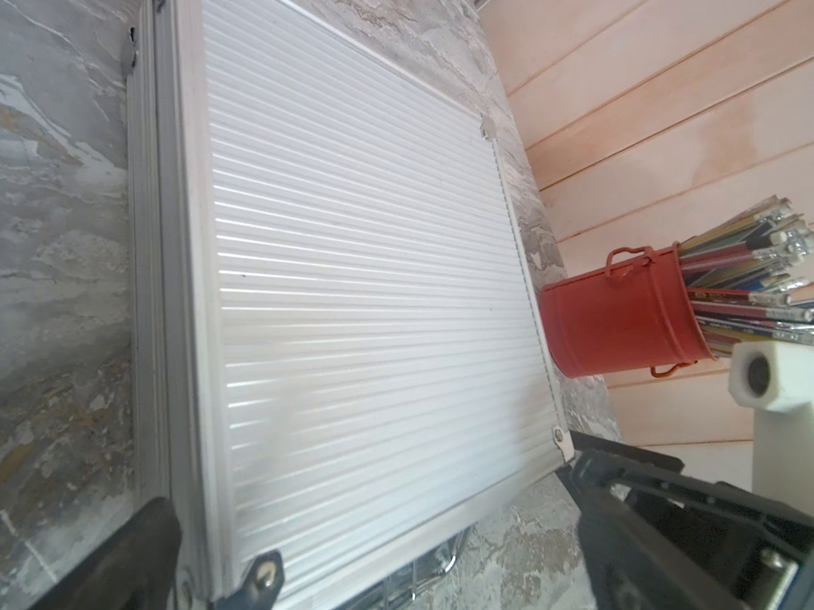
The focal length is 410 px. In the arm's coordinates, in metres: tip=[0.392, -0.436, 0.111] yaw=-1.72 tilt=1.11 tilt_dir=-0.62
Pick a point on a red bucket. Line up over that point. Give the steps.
Red bucket: at (618, 314)
Spot straight below the gripper: (308, 509)
Error right in the image: about 0.289 m
Error up in the image: about 0.129 m
Image right, in the arm's axes = (cos(yaw), sin(yaw)) = (cos(-1.72), sin(-1.72)) = (-0.149, -0.989)
Image up, in the arm's axes = (-sin(yaw), cos(yaw)) = (0.989, -0.149)
Move = error right * image right + error up * image up = 0.289 * (-0.149, -0.989) + 0.129 * (0.989, -0.149) = (0.085, -0.305) m
New position = tip + move = (0.392, -0.436) + (0.085, -0.305) = (0.477, -0.741) m
Length of the move = sqrt(0.085^2 + (-0.305)^2) = 0.317 m
Lined up to begin with (within 0.02 m)? 0.317 >= 0.02, so no
